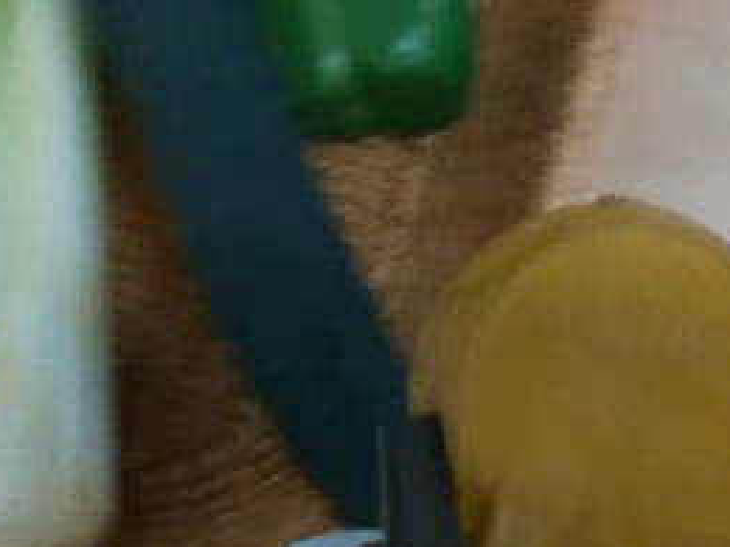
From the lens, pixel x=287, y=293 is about 15.0 inches away.
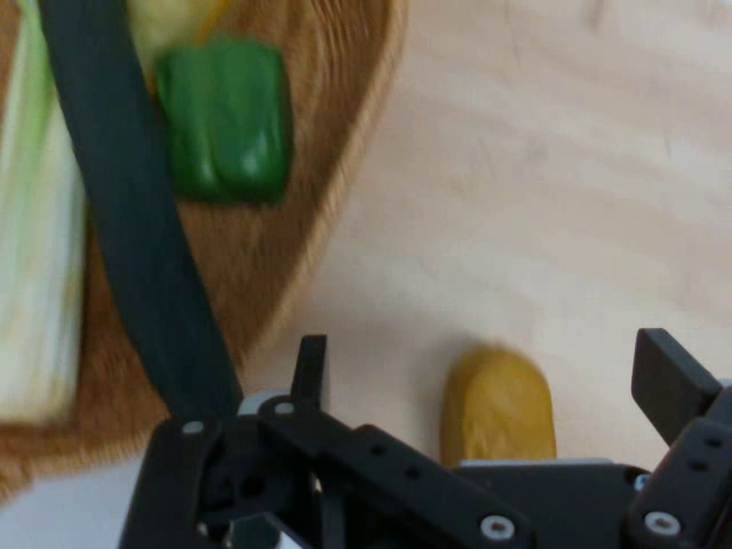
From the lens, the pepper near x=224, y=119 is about 13.3 inches away.
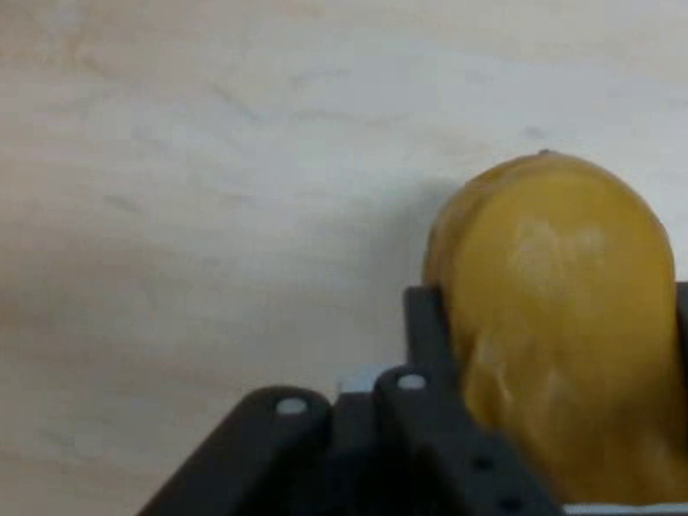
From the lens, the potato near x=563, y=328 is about 6.6 inches away.
